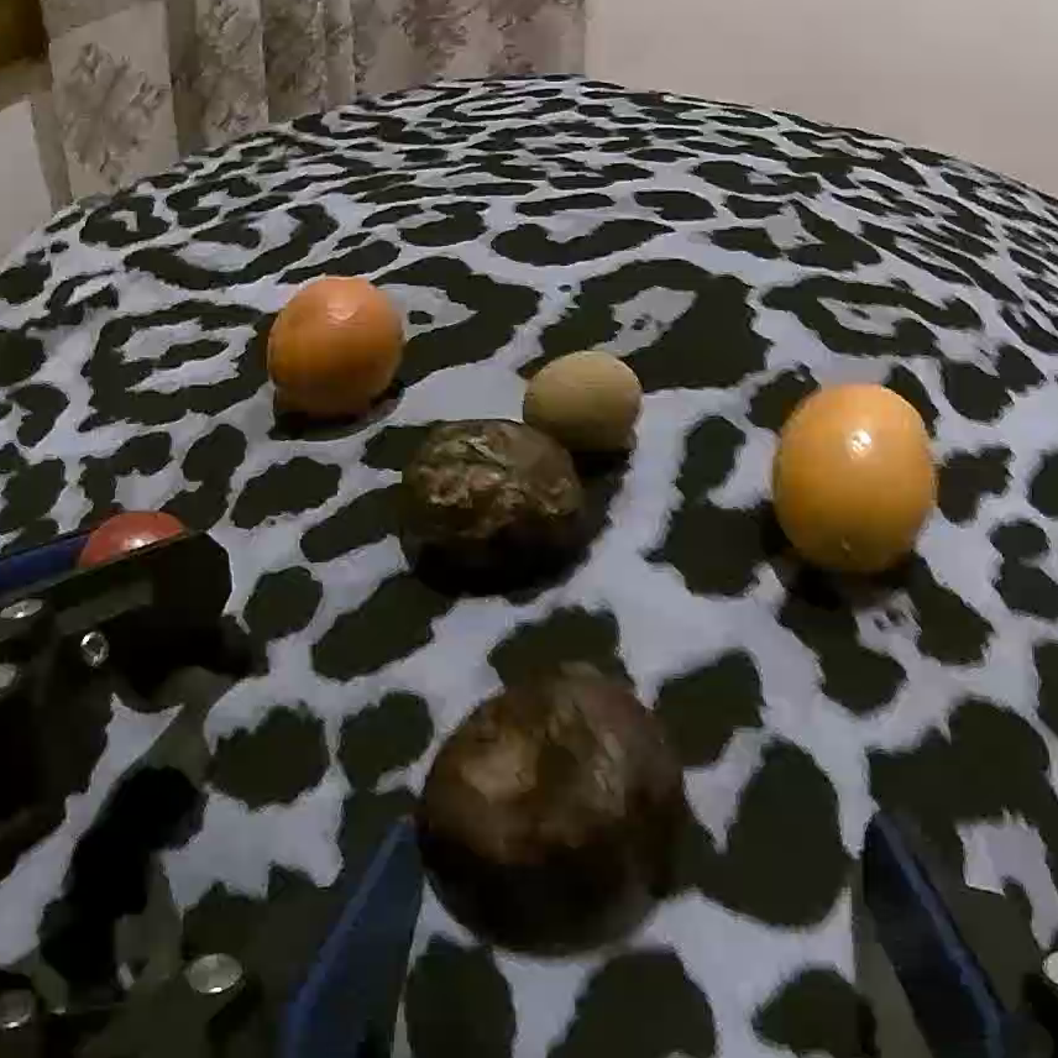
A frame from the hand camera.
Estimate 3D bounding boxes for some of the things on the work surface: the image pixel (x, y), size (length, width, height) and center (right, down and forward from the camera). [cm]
- dark brown round fruit: [551, 813], [3.9, 3.6, 2.5], [0.3, 4.5, 11.0] cm
- dark brown round fruit: [486, 501], [3.6, 3.1, 2.1], [-0.7, -0.5, 16.1] cm

